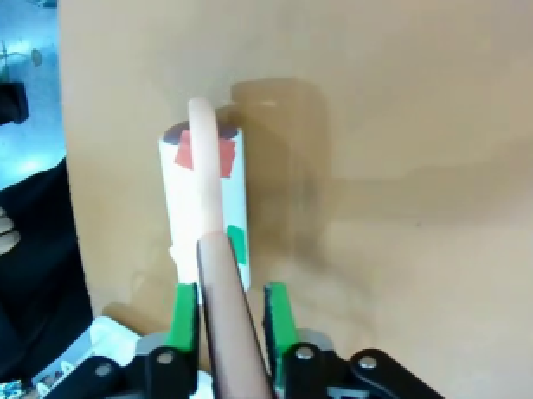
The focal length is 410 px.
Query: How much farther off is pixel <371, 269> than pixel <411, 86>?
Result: 59 mm.
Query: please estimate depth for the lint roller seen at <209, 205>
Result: 190 mm.
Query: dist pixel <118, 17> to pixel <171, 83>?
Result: 60 mm.
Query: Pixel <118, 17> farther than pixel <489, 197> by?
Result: 52 mm.
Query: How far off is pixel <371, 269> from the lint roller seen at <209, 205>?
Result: 112 mm.
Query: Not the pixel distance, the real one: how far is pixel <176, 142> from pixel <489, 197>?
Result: 164 mm.
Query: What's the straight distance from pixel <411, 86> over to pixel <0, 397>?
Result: 785 mm.
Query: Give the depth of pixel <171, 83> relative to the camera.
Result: 250 mm.
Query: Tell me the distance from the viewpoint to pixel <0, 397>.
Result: 574 mm.
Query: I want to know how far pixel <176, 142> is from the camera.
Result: 210 mm.
